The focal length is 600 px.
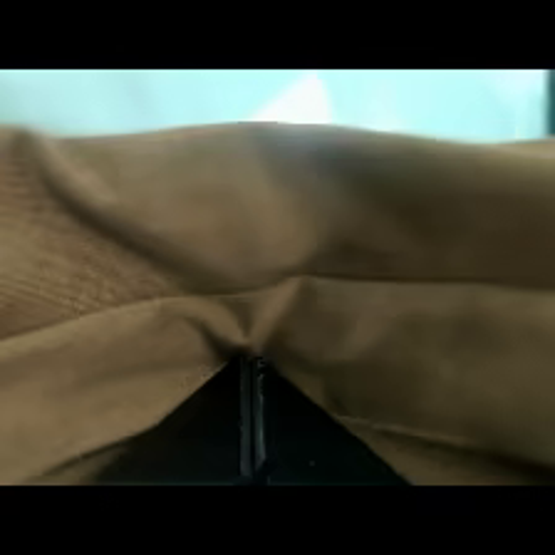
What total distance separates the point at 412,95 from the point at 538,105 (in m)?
0.15

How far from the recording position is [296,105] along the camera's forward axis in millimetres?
230

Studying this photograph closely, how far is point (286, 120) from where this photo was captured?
0.751 ft

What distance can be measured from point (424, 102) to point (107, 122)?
0.17 m

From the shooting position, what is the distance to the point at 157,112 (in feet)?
0.62

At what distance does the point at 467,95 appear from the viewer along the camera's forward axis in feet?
1.03

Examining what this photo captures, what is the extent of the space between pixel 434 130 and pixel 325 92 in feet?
0.29

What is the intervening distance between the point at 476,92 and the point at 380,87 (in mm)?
89

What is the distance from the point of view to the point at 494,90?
0.33m

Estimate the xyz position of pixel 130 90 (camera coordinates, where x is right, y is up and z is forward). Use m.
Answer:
(-0.039, 0.060, 0.181)

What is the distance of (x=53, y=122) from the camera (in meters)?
0.17

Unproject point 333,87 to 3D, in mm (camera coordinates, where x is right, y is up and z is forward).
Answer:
(30, 81, 241)

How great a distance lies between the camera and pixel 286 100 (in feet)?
0.74

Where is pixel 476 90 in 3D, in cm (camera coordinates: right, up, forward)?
(11.8, 10.6, 32.0)

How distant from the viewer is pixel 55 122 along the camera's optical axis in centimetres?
16.8

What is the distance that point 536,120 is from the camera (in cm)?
38.3
